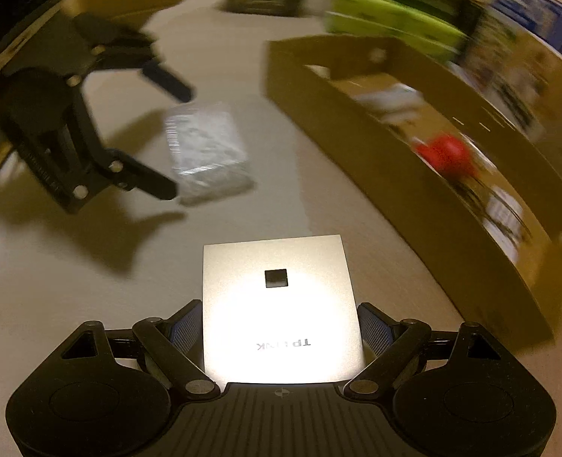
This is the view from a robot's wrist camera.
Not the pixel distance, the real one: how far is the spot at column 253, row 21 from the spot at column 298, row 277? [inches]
about 19 inches
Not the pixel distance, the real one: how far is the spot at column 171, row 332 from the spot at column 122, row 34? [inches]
about 8 inches
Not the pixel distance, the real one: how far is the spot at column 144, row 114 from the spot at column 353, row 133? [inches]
about 8 inches
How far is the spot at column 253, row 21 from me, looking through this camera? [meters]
about 0.40 meters
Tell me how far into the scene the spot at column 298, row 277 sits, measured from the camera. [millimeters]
about 135 millimeters
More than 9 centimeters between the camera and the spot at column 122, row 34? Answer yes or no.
yes
